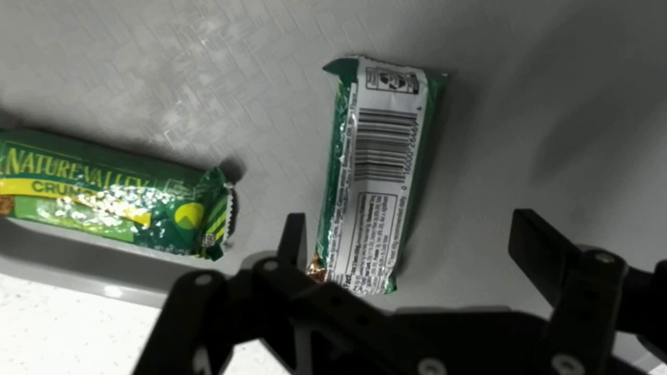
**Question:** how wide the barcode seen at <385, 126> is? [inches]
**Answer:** Roughly 0.9 in.

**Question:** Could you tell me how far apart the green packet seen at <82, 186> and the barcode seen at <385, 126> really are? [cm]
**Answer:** Roughly 13.6 cm.

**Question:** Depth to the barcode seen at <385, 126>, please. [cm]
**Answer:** Roughly 16.2 cm.

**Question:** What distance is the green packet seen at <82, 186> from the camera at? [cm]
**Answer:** Roughly 16.8 cm.

